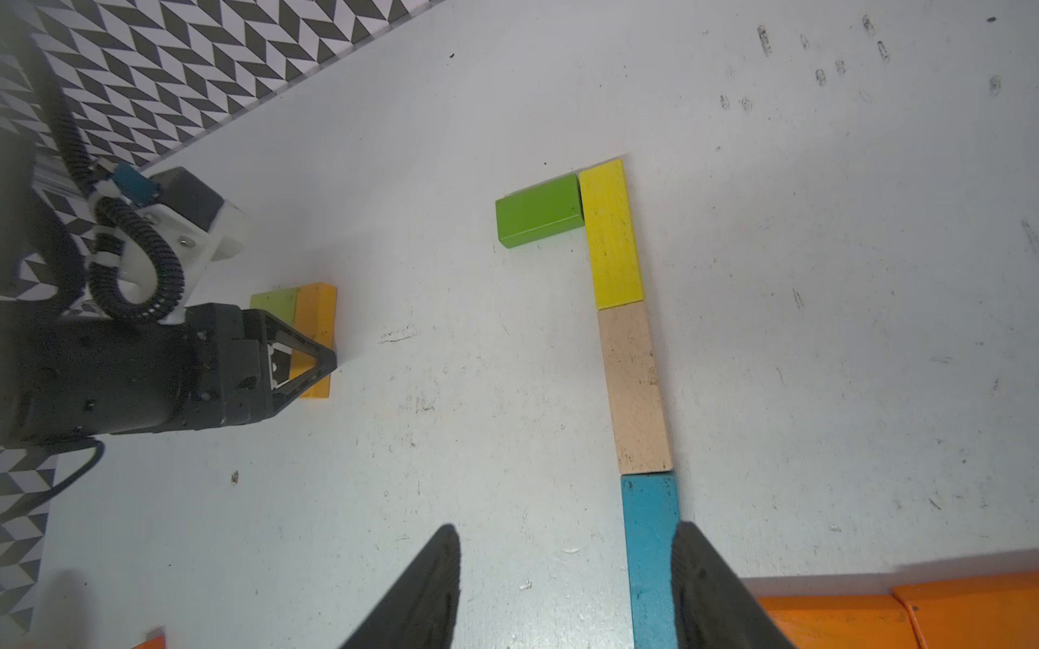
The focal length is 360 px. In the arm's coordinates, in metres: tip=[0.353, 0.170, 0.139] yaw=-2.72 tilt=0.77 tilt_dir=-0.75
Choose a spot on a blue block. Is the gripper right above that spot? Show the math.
Blue block: pixel (652, 539)
Where the gripper would land: (621, 486)
Offset right in the picture ≈ 0.015 m
Offset up in the picture ≈ -0.023 m
Picture right, in the arm's axes = (cos(yaw), sin(yaw)) = (cos(-2.72), sin(-2.72)) = (-0.912, -0.409)
Picture up, in the arm's axes = (-sin(yaw), cos(yaw)) = (0.409, -0.912)
Move = offset right · picture right + offset up · picture up = 0.015 · (-0.912, -0.409) + (-0.023) · (0.409, -0.912) = (-0.023, 0.015) m
Target = tip + move = (0.353, 0.170) + (-0.023, 0.015) = (0.330, 0.185) m
Distance to move = √((-0.023)² + 0.015²) = 0.027 m
Lined up (within 0.02 m)? 0.027 ≥ 0.02, so no
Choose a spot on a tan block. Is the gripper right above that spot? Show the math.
Tan block: pixel (634, 388)
Where the gripper would land: (621, 486)
Offset right in the picture ≈ 0.010 m
Offset up in the picture ≈ 0.049 m
Picture right, in the arm's axes = (cos(yaw), sin(yaw)) = (cos(-2.72), sin(-2.72)) = (-0.912, -0.409)
Picture up, in the arm's axes = (-sin(yaw), cos(yaw)) = (0.409, -0.912)
Move = offset right · picture right + offset up · picture up = 0.010 · (-0.912, -0.409) + 0.049 · (0.409, -0.912) = (0.011, -0.049) m
Target = tip + move = (0.353, 0.170) + (0.011, -0.049) = (0.364, 0.121) m
Distance to move = √(0.011² + (-0.049)²) = 0.050 m
Lined up (within 0.02 m)? 0.050 ≥ 0.02, so no
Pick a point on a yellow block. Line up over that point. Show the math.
Yellow block: pixel (610, 233)
Where the gripper would land: (621, 486)
Offset right in the picture ≈ 0.000 m
Offset up in the picture ≈ 0.137 m
Picture right, in the arm's axes = (cos(yaw), sin(yaw)) = (cos(-2.72), sin(-2.72)) = (-0.912, -0.409)
Picture up, in the arm's axes = (-sin(yaw), cos(yaw)) = (0.409, -0.912)
Move = offset right · picture right + offset up · picture up = 0.000 · (-0.912, -0.409) + 0.137 · (0.409, -0.912) = (0.056, -0.125) m
Target = tip + move = (0.353, 0.170) + (0.056, -0.125) = (0.409, 0.045) m
Distance to move = √(0.056² + (-0.125)²) = 0.137 m
Lined up before the move (within 0.02 m)? 0.137 ≥ 0.02, so no
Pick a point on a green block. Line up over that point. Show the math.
Green block: pixel (538, 209)
Where the gripper would land: (621, 486)
Offset right in the picture ≈ -0.046 m
Offset up in the picture ≈ 0.159 m
Picture right, in the arm's axes = (cos(yaw), sin(yaw)) = (cos(-2.72), sin(-2.72)) = (-0.912, -0.409)
Picture up, in the arm's axes = (-sin(yaw), cos(yaw)) = (0.409, -0.912)
Move = offset right · picture right + offset up · picture up = -0.046 · (-0.912, -0.409) + 0.159 · (0.409, -0.912) = (0.107, -0.126) m
Target = tip + move = (0.353, 0.170) + (0.107, -0.126) = (0.460, 0.044) m
Distance to move = √(0.107² + (-0.126)²) = 0.165 m
Lined up before the move (within 0.02 m)? 0.165 ≥ 0.02, so no
